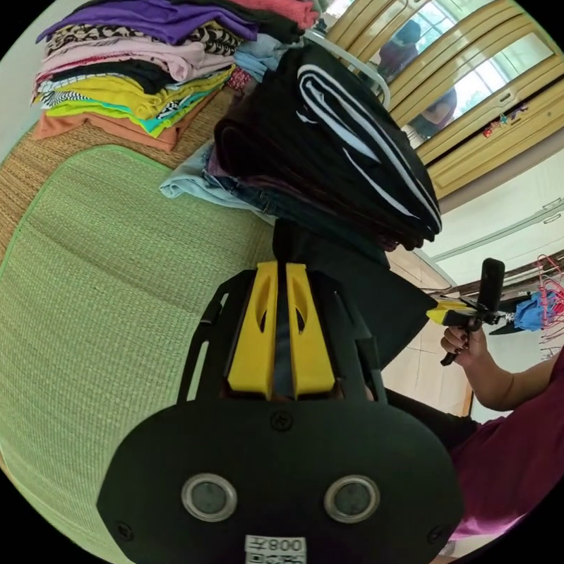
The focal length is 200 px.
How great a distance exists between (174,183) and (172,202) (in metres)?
0.066

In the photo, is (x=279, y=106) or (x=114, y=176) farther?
(x=114, y=176)

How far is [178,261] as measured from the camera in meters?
0.428

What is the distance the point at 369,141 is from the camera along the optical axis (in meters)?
0.305

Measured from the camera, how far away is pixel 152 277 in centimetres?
39.6

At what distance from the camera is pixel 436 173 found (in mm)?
1486

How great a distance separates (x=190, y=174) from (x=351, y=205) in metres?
0.396

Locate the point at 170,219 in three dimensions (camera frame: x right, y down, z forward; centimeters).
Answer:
(-28.0, -15.3, 43.6)

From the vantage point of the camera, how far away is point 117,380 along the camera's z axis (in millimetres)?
311

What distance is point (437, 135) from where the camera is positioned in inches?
44.98

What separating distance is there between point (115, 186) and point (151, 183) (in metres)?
0.106

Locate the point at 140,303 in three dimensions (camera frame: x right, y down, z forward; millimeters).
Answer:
(-312, 50, 371)

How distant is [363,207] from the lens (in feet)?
1.391

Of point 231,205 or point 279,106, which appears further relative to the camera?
point 231,205

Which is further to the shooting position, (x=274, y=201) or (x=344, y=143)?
(x=274, y=201)

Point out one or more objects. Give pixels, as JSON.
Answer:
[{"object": "pants", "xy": [378, 294]}]

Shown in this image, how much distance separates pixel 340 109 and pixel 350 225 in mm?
294

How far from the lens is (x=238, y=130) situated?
28.1 cm
